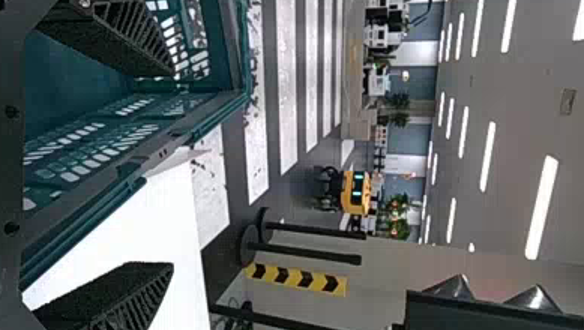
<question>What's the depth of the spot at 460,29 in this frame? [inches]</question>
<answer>approx. 360.2 in</answer>
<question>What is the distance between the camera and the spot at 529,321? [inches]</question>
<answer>approx. 53.7 in</answer>
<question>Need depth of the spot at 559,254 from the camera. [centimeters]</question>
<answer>approx. 311.1 cm</answer>
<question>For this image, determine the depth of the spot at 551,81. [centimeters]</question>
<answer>approx. 358.0 cm</answer>
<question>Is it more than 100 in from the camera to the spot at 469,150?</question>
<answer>yes</answer>
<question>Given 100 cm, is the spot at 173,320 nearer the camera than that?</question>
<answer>yes</answer>
